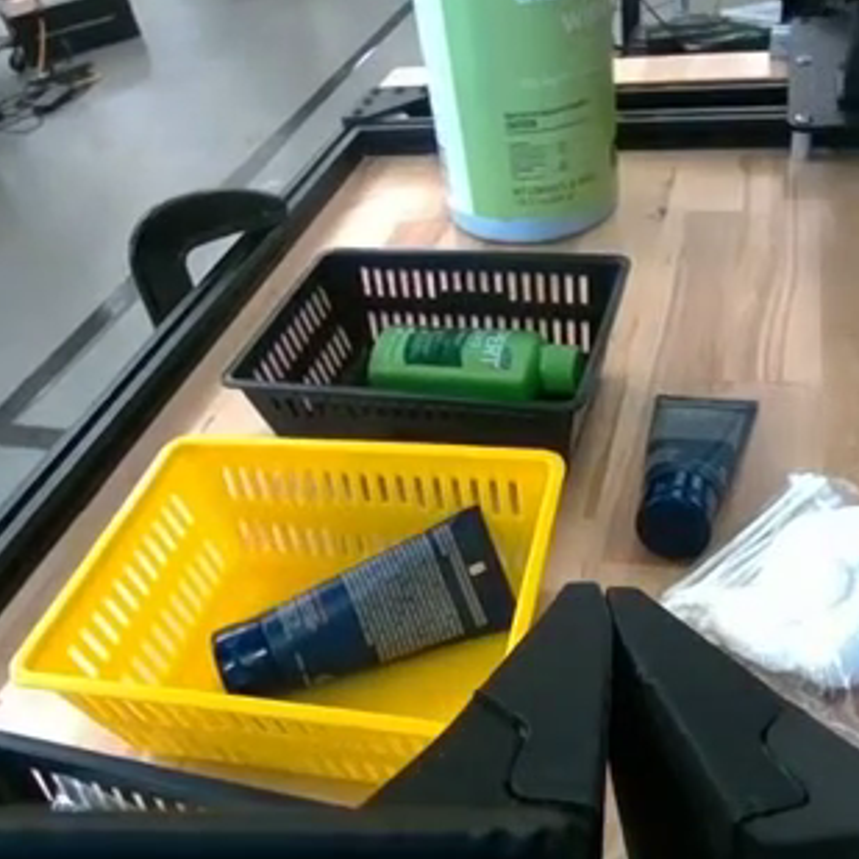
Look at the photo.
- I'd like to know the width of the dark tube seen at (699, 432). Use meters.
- about 0.033 m
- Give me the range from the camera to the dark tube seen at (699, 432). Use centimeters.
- about 37.4 cm
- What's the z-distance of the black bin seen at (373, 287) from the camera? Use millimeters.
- about 447 mm
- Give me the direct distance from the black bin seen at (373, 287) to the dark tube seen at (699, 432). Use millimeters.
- about 181 mm
